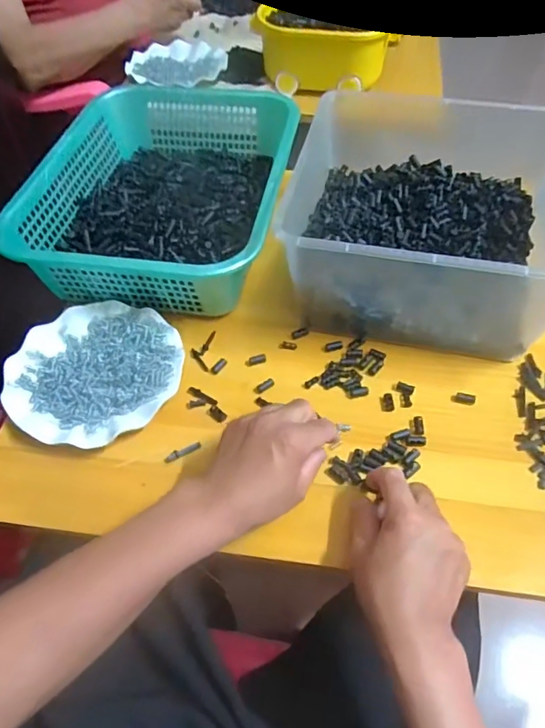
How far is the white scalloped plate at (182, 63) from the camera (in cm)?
96.3
